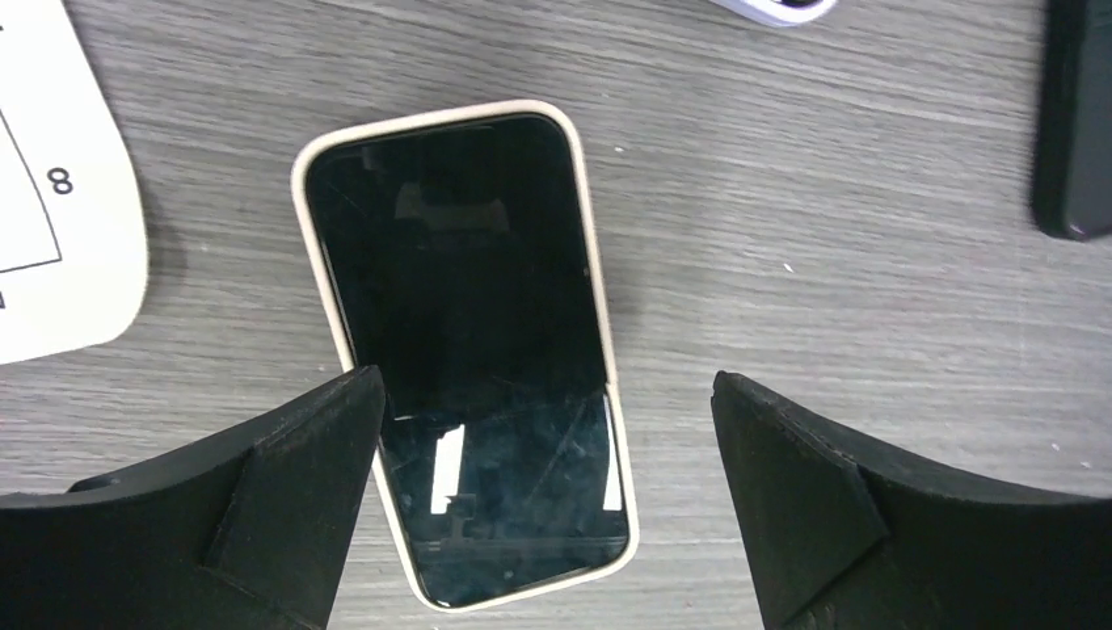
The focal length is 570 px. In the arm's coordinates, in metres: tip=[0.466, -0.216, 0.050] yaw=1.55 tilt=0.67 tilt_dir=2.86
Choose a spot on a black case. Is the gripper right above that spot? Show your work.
Black case: at (1072, 196)
Spot straight below the gripper: (533, 366)
Error right in the image ≈ 0.178 m
Error up in the image ≈ 0.049 m
Image right, in the arm's axes = (cos(yaw), sin(yaw)) = (cos(1.55), sin(1.55)) = (0.021, 1.000)
Image up, in the arm's axes = (-sin(yaw), cos(yaw)) = (-1.000, 0.021)
Move = error right · image right + error up · image up = 0.178 · (0.021, 1.000) + 0.049 · (-1.000, 0.021) = (-0.045, 0.179) m
Goal = tip + move = (0.466, -0.216) + (-0.045, 0.179) = (0.421, -0.037) m
Distance to move = √((-0.045)² + 0.179²) = 0.185 m
Lined up (within 0.02 m)? 0.185 ≥ 0.02, so no
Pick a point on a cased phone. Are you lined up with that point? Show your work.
Cased phone: at (442, 200)
Spot straight below the gripper: (533, 366)
Error right in the image ≈ -0.024 m
Error up in the image ≈ 0.048 m
Image right, in the arm's axes = (cos(yaw), sin(yaw)) = (cos(1.55), sin(1.55)) = (0.021, 1.000)
Image up, in the arm's axes = (-sin(yaw), cos(yaw)) = (-1.000, 0.021)
Move = error right · image right + error up · image up = -0.024 · (0.021, 1.000) + 0.048 · (-1.000, 0.021) = (-0.049, -0.023) m
Goal = tip + move = (0.466, -0.216) + (-0.049, -0.023) = (0.417, -0.239) m
Distance to move = √((-0.049)² + (-0.023)²) = 0.054 m
Lined up (within 0.02 m)? 0.054 ≥ 0.02, so no
